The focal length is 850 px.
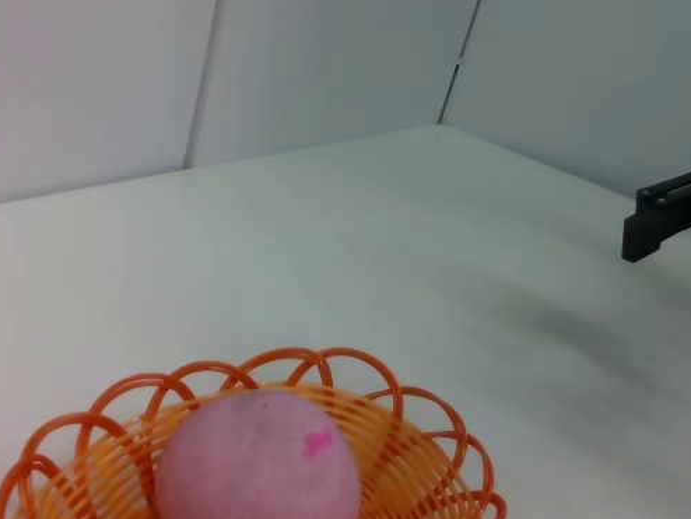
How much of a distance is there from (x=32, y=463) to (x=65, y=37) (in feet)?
0.950

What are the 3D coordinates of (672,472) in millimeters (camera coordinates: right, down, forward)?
(154, 100, 406)

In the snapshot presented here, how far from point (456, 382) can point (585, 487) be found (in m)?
0.081

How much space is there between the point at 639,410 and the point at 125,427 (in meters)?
0.284

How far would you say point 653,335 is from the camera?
546 millimetres

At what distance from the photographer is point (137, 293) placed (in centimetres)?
42.8

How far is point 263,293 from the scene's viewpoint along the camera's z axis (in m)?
0.462

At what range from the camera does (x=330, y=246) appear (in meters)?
0.541

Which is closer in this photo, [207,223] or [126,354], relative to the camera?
[126,354]

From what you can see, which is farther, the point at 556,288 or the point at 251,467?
the point at 556,288

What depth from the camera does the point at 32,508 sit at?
0.799 feet

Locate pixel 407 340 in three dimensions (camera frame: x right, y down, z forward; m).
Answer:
(0.033, 0.043, 0.456)

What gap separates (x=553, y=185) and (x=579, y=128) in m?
0.087

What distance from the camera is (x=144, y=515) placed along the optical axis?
277mm

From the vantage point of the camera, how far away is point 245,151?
645 millimetres

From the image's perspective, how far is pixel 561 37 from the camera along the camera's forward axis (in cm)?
83.8
